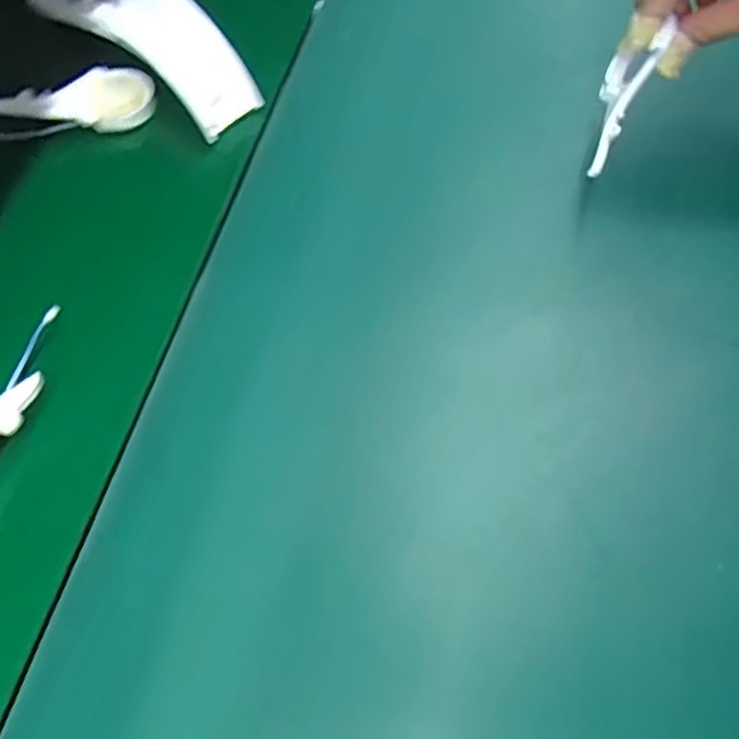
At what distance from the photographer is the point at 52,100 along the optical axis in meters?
0.431

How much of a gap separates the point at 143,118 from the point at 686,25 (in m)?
0.317

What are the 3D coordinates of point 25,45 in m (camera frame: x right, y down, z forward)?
(-0.318, -0.299, 0.632)

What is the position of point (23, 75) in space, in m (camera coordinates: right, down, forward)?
(-0.327, -0.278, 0.648)

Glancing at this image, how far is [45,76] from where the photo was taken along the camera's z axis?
65.3 centimetres

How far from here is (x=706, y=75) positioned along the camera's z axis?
1.183ft

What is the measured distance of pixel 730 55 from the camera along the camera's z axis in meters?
0.345

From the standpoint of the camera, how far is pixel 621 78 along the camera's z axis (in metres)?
0.372

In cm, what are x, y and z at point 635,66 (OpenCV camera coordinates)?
(13.6, -15.6, 35.4)

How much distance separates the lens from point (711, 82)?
366 millimetres

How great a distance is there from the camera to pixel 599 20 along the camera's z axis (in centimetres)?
62.4

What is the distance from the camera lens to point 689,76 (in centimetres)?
36.3

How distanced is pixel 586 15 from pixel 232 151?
358 mm

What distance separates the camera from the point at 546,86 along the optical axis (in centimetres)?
42.7
